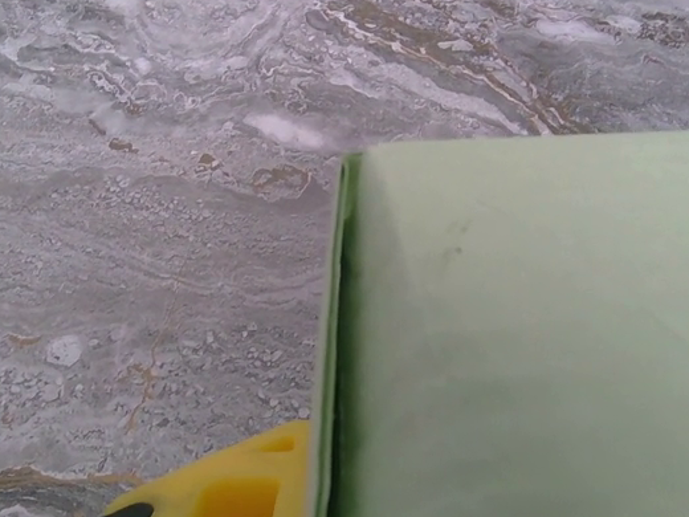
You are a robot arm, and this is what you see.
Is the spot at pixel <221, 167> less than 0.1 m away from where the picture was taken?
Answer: No.
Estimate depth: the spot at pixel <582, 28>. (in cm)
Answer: 26.2 cm.
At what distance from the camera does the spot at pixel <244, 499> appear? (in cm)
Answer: 7.1 cm.
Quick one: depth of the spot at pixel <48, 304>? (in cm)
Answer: 16.5 cm.
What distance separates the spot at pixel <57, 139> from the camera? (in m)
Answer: 0.196 m.
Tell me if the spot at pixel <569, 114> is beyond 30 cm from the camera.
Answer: No.
